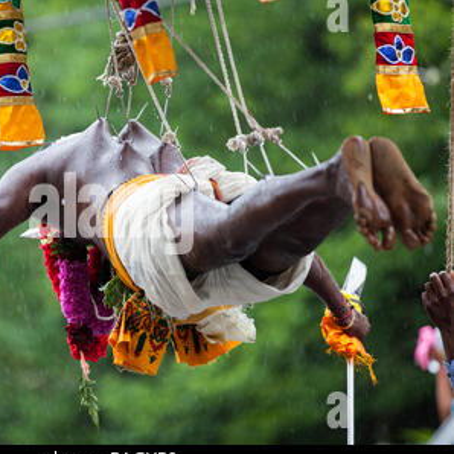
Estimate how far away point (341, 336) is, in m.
6.250
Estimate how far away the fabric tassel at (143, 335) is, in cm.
542.6
